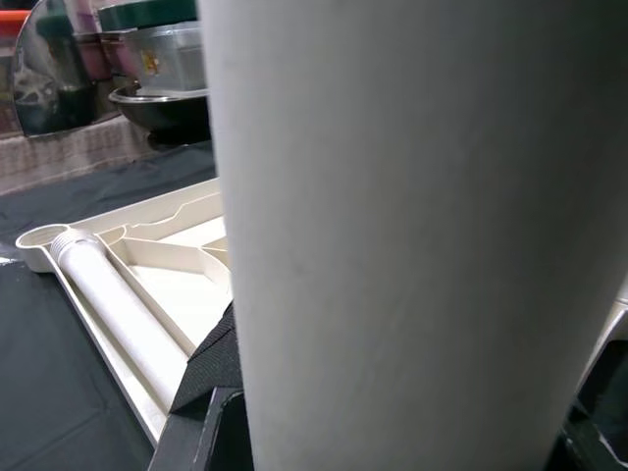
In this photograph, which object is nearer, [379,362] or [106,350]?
[379,362]

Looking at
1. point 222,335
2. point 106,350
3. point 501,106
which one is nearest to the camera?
point 501,106

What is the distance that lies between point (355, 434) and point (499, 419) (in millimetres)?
21

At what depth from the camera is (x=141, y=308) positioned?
34.1 centimetres

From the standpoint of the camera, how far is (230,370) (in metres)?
0.072

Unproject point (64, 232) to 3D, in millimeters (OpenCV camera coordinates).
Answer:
(-304, 0, 483)

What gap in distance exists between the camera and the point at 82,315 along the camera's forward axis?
0.337 m

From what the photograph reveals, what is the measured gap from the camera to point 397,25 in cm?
4.1

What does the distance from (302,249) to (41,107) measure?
4.143 feet

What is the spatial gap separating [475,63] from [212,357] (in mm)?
65

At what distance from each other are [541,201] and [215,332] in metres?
0.065

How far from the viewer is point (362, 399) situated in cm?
5.6

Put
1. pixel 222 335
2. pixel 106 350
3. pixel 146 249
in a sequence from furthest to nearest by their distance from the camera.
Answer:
pixel 146 249 > pixel 106 350 > pixel 222 335

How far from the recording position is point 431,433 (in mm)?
57

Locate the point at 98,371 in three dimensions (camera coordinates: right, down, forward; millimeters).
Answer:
(-181, 117, 334)

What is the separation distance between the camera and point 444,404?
5.5 centimetres

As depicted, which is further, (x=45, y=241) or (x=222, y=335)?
(x=45, y=241)

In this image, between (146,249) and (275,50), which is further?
(146,249)

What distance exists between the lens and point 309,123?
4.6 cm

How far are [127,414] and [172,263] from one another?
16.4 centimetres

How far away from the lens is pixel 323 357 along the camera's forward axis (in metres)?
0.055

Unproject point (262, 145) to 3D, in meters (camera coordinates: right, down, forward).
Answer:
(-0.006, -0.010, 0.048)

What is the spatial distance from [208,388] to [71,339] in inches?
14.59
